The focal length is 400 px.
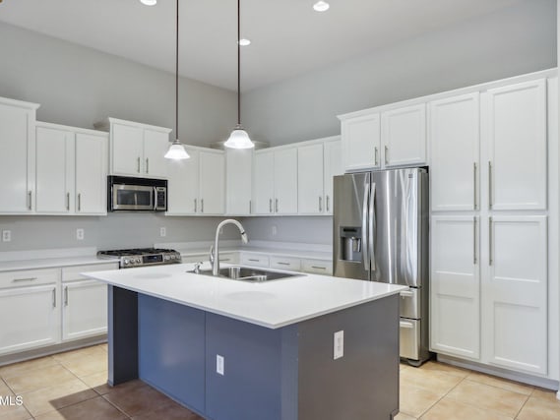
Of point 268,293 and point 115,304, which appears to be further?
point 115,304

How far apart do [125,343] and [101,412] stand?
1.67 feet

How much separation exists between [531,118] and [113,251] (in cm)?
407

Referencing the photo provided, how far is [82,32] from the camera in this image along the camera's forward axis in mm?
3928

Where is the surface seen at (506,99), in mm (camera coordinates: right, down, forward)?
(1729, -843, 3113)

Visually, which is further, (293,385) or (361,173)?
(361,173)

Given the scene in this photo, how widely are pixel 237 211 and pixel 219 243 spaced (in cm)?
59

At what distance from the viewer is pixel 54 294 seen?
351 centimetres

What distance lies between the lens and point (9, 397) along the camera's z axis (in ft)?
9.01

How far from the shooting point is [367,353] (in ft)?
7.31

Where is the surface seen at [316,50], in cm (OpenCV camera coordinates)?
(40, -177, 444)

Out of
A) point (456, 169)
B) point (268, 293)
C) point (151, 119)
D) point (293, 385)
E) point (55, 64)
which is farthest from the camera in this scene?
point (151, 119)

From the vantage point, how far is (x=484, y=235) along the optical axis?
3.20 m

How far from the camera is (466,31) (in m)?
3.83

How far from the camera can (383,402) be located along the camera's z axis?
233cm

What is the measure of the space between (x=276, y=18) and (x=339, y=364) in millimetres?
3058

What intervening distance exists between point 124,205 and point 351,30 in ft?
9.64

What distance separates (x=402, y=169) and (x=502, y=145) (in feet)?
2.49

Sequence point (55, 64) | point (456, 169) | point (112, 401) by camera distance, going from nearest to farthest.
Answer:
point (112, 401)
point (456, 169)
point (55, 64)

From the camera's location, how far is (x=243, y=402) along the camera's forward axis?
2.14 meters

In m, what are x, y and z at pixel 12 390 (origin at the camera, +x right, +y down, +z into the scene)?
(-1.96, 1.32, 2.85)

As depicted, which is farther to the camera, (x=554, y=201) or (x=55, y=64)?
(x=55, y=64)

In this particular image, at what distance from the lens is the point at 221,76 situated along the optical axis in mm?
5227
